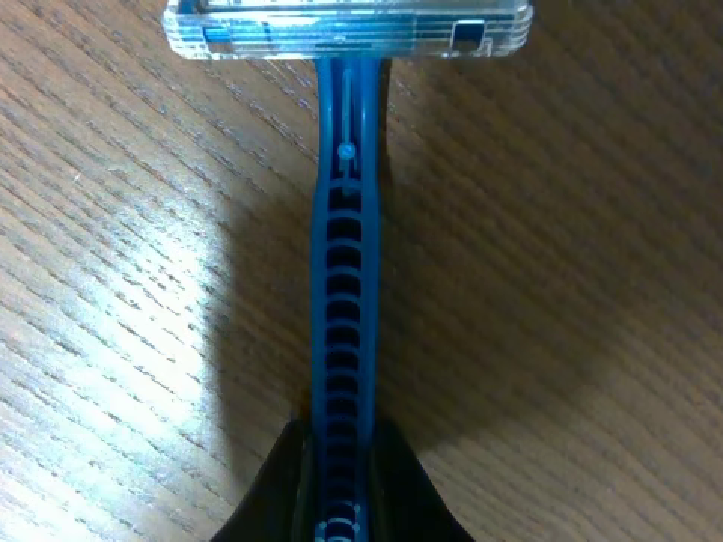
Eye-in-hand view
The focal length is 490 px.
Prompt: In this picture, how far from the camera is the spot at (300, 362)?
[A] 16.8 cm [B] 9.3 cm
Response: B

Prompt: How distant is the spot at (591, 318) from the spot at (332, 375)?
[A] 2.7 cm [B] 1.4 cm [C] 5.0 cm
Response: C

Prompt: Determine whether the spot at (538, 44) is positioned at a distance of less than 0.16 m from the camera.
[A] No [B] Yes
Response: B

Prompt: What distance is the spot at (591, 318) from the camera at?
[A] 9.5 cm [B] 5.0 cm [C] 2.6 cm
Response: A

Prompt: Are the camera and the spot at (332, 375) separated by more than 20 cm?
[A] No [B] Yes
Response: A

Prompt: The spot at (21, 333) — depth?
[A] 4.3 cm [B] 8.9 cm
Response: B

